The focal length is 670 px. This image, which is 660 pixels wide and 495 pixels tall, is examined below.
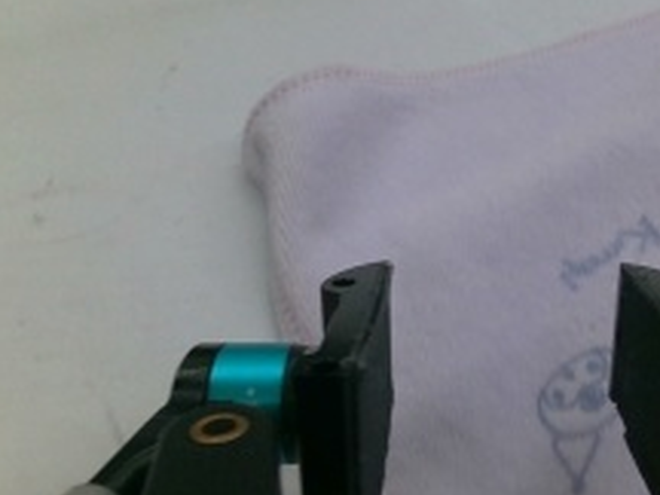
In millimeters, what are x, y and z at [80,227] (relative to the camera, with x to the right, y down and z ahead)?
(-59, -4, 172)

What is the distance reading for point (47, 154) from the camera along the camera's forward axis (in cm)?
18.9

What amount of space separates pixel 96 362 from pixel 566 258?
0.358ft

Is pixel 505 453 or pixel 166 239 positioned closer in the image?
pixel 505 453

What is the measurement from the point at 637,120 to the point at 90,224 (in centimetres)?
15.0

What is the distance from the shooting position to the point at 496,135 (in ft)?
0.60

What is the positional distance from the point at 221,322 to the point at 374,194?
0.05 m

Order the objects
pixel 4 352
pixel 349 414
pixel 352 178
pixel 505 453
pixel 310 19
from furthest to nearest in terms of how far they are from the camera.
pixel 310 19 → pixel 352 178 → pixel 4 352 → pixel 505 453 → pixel 349 414

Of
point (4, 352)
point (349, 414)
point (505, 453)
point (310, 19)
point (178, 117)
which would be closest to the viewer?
point (349, 414)

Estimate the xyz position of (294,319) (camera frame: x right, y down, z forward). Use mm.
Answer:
(-7, 16, 148)

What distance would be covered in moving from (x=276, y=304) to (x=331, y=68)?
85 millimetres

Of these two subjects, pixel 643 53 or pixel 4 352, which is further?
pixel 643 53

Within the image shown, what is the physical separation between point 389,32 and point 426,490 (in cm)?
15.0

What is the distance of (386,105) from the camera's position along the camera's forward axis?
0.615 feet

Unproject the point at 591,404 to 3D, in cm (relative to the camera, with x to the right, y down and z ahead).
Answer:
(5.5, 3.3, 13.3)

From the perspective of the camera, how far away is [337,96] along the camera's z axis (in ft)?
0.61

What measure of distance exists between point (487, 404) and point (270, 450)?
80 millimetres

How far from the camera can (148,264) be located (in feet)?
0.54

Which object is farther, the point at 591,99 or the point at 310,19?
the point at 310,19

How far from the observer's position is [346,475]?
0.07 m

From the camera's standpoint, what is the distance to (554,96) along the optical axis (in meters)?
0.19

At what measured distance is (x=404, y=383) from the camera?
0.14 metres

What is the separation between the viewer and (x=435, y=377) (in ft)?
0.46
